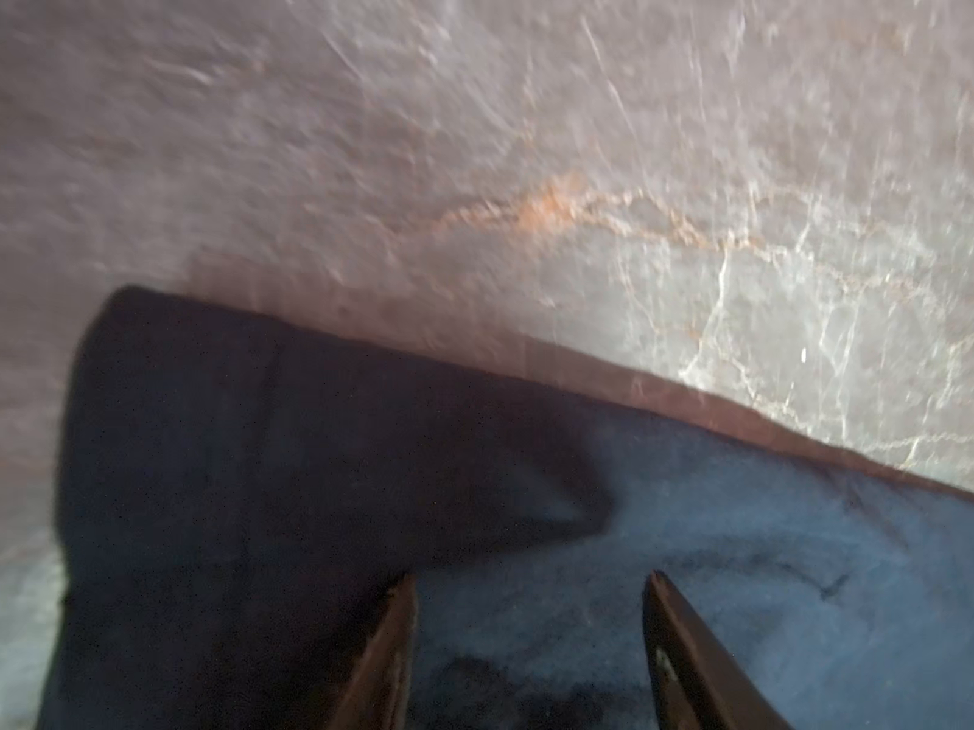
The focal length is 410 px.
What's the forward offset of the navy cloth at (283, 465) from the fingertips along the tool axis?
0.006 m

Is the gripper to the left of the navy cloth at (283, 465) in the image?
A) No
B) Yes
A)

